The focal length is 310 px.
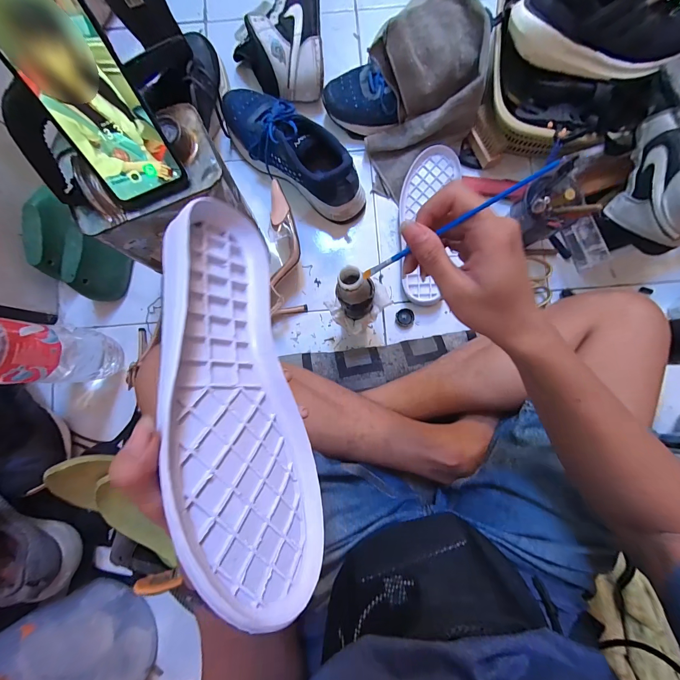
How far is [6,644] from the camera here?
41.2 centimetres

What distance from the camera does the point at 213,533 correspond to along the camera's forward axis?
17.2 centimetres

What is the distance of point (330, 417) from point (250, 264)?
0.224m

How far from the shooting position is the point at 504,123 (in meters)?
0.500

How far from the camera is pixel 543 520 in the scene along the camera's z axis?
361 millimetres

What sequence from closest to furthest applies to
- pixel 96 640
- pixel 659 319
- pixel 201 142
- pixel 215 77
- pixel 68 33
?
pixel 68 33, pixel 201 142, pixel 659 319, pixel 96 640, pixel 215 77

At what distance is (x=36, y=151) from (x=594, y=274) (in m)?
0.786

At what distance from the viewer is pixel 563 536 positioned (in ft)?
1.156

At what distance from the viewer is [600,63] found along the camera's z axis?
0.440m

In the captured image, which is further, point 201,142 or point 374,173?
point 374,173

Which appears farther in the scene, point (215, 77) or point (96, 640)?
point (215, 77)

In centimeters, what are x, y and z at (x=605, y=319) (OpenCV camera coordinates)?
(33.9, -2.6, 39.1)

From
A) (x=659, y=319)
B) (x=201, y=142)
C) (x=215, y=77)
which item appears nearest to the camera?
(x=201, y=142)

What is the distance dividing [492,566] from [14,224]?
829mm

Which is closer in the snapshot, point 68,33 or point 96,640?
point 68,33

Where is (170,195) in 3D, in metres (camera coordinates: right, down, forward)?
(-0.186, -0.159, 0.338)

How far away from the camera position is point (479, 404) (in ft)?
1.399

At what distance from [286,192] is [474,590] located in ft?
2.019

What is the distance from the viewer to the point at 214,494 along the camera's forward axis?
0.179 metres

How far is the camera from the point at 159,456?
0.157m

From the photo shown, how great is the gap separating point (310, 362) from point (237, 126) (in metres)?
0.429

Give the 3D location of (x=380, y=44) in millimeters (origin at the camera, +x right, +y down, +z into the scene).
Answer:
(59, -435, 452)

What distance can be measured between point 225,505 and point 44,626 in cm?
54.1
